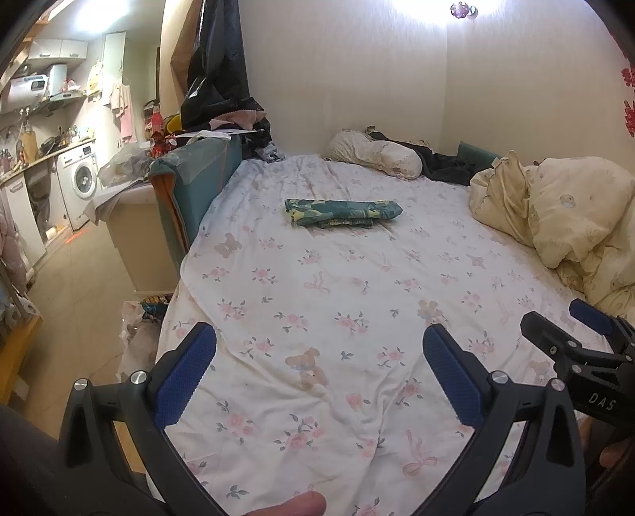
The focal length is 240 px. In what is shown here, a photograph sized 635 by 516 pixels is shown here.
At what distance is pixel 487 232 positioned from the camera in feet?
2.168

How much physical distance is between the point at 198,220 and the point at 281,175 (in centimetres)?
58.0

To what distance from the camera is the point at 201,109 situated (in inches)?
31.67

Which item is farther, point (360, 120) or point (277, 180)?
point (360, 120)

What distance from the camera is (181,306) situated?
0.352m

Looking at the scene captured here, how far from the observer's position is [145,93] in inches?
79.41

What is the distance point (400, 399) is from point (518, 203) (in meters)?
0.731

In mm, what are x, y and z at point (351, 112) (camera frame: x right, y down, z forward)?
(218, -936, 1415)

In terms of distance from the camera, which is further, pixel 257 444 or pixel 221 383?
pixel 221 383

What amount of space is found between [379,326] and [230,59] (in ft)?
4.367

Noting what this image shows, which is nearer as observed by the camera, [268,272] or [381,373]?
[381,373]

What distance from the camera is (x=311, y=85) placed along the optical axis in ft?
4.176

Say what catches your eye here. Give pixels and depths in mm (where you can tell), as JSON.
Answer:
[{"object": "cluttered bench", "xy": [44, 157]}, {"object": "bunched cream duvet", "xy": [564, 214]}, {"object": "teal headboard panel", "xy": [195, 187], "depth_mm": 479}, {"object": "washing machine", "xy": [79, 179]}, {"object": "cream pillow", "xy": [377, 153], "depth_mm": 1190}, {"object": "bed", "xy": [357, 302], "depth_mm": 408}]

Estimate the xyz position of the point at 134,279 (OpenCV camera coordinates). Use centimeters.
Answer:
(-70.6, 9.6, 74.5)

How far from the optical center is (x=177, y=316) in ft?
1.092

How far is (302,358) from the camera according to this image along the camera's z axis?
30.6 cm

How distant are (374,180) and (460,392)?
1058 millimetres

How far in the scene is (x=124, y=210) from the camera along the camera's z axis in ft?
1.906
